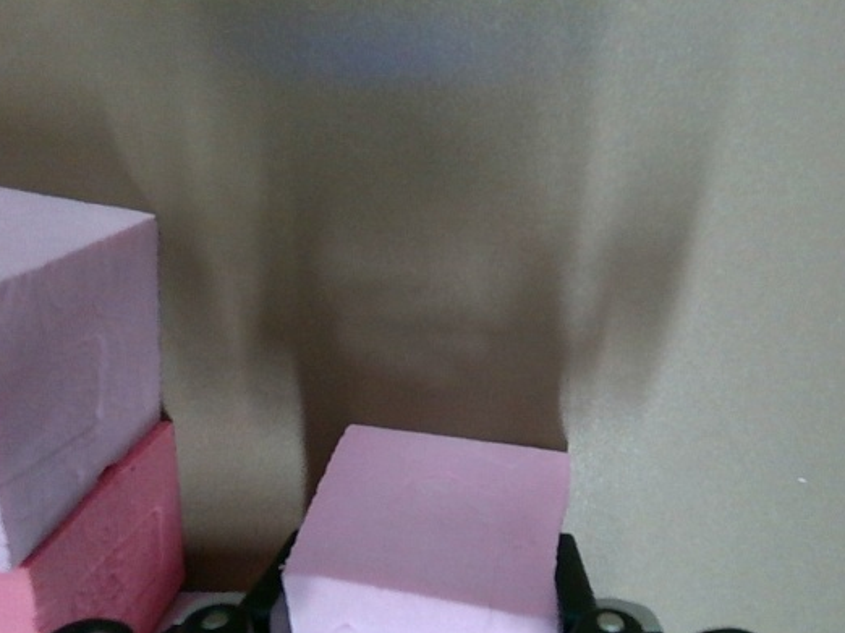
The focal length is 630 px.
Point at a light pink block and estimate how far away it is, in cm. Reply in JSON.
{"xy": [421, 583], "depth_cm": 12.4}
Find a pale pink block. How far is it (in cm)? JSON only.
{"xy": [54, 355], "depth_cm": 12.4}
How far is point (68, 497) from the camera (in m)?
0.138
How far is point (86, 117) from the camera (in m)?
0.147
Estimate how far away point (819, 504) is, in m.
0.177
